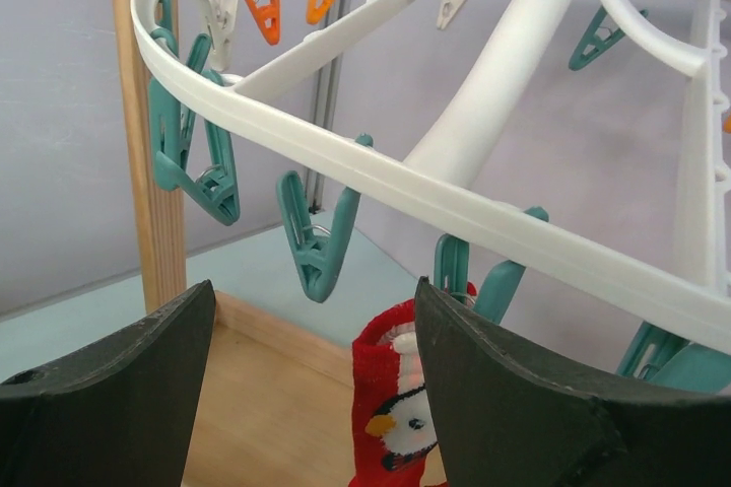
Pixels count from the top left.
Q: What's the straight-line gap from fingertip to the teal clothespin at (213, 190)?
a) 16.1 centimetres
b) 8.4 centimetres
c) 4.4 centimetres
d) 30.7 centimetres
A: b
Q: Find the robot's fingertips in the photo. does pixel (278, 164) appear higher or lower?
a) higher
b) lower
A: a
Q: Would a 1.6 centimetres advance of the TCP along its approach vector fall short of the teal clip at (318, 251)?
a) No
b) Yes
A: b
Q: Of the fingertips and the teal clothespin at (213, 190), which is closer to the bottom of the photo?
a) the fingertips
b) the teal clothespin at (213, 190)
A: a
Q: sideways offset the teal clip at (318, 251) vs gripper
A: Right 0.2 centimetres
